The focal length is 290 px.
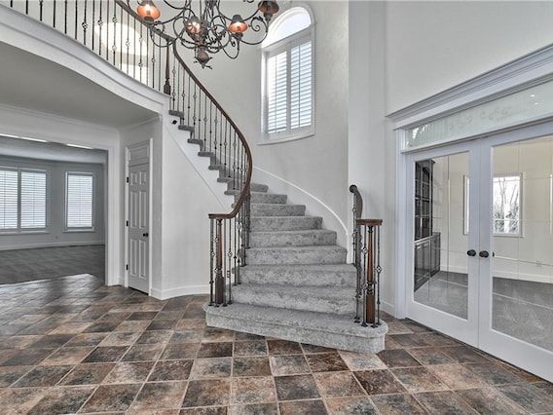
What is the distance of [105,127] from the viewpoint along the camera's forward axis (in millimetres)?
4966

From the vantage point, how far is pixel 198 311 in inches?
148

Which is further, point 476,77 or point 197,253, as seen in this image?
point 197,253

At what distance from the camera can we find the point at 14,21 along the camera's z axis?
8.19 feet

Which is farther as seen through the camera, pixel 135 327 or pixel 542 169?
pixel 135 327

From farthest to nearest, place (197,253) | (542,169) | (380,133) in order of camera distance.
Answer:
(197,253) → (380,133) → (542,169)

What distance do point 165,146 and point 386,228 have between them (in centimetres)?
327

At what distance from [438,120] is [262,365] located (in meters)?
2.96

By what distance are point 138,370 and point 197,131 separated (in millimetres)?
4482

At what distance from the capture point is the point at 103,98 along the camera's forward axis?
3730mm

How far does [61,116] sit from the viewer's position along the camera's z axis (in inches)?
176

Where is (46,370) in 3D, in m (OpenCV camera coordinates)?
(-1.84, 1.31, 2.37)

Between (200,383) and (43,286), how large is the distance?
4196mm

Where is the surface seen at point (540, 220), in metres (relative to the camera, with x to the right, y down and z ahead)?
(2.14, 0.11, 2.36)

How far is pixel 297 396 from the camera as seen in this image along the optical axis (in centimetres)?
204

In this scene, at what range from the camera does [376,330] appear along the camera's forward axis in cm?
265

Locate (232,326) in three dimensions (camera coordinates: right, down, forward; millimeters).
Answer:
(-470, 1270, 3130)

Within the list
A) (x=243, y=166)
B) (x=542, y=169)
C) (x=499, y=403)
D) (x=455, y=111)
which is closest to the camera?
(x=499, y=403)

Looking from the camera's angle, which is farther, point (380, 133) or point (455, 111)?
point (380, 133)

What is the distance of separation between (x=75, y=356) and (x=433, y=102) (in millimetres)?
4153

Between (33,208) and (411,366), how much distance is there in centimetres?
1124

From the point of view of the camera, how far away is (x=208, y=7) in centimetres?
276

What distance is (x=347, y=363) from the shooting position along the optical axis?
2.48m
